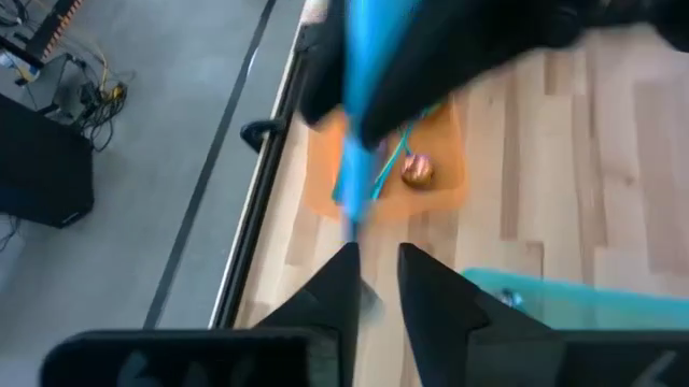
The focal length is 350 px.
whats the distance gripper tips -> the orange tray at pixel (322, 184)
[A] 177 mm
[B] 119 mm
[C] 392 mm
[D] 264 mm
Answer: C
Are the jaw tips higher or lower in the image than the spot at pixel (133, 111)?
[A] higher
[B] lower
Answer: B
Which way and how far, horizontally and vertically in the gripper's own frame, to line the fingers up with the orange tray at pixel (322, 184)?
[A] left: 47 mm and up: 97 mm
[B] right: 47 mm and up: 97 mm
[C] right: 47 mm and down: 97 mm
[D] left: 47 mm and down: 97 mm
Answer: D
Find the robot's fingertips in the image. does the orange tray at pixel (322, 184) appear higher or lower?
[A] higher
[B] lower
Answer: A
